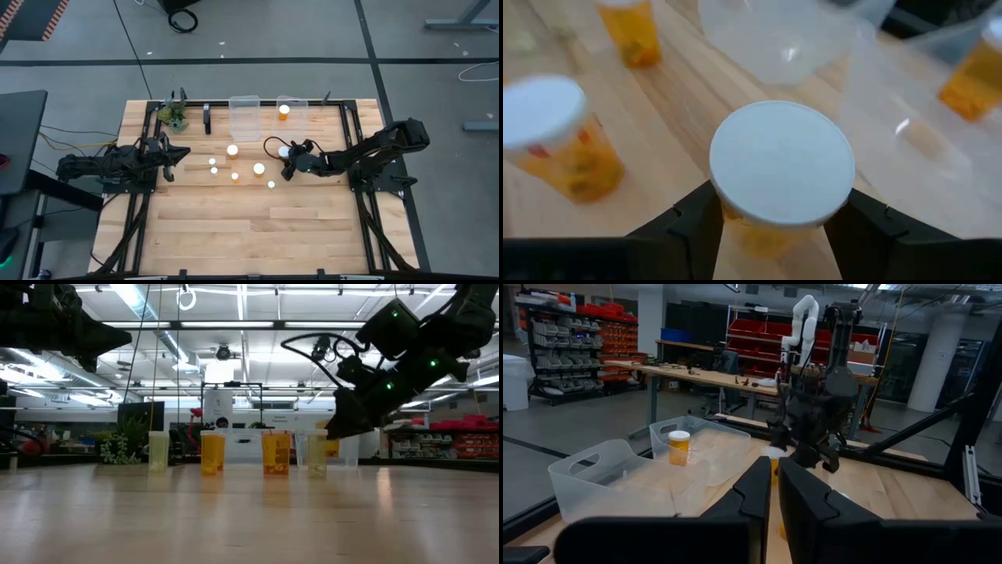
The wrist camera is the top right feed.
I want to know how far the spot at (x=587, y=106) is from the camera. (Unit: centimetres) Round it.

It's about 13 centimetres away.

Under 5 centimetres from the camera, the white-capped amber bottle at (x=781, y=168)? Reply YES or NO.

NO.

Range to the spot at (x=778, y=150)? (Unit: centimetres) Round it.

It's roughly 8 centimetres from the lens.

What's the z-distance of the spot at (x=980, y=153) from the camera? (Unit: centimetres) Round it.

Approximately 20 centimetres.

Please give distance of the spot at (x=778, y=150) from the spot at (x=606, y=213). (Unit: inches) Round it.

Estimated: 5 inches.

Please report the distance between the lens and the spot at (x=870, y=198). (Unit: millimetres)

Roughly 81 millimetres.

